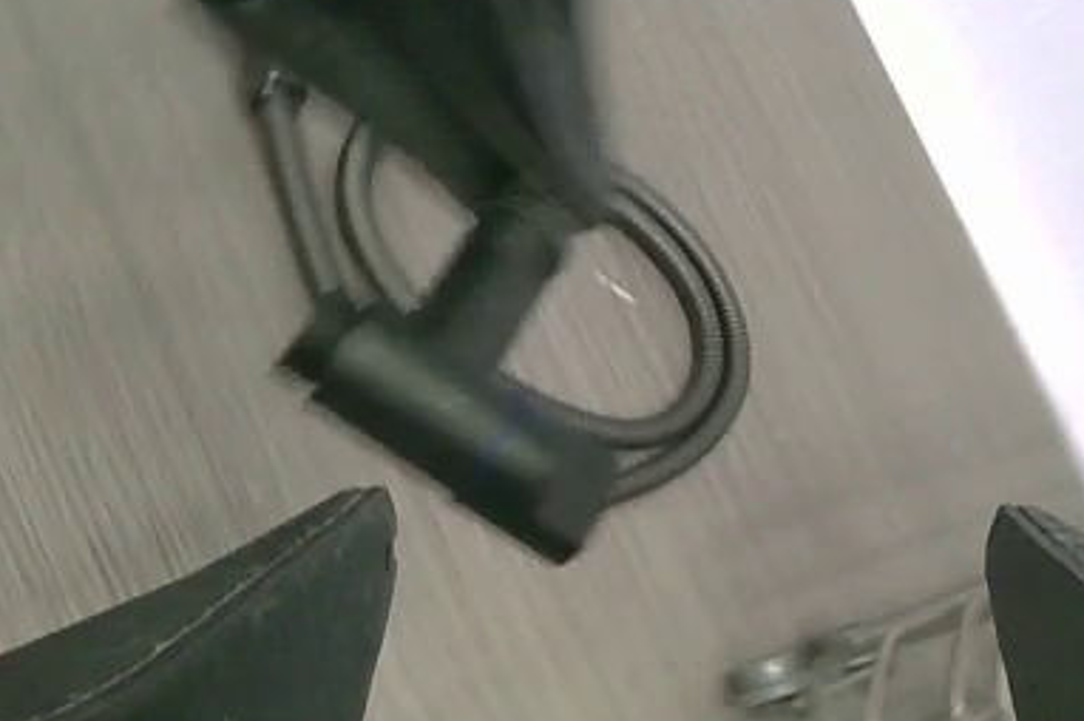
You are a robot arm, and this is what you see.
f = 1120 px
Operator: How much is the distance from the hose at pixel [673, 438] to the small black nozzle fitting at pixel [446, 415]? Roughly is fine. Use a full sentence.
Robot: Taking depth into account, the hose at pixel [673, 438] and the small black nozzle fitting at pixel [446, 415] are 304 millimetres apart.
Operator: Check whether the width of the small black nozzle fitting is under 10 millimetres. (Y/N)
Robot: N
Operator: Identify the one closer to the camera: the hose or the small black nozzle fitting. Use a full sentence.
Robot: When the hose and the small black nozzle fitting are compared by distance to the camera, the closer is the small black nozzle fitting.
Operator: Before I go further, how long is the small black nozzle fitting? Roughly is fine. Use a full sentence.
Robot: Measured end to end, the small black nozzle fitting is approximately 60 millimetres.
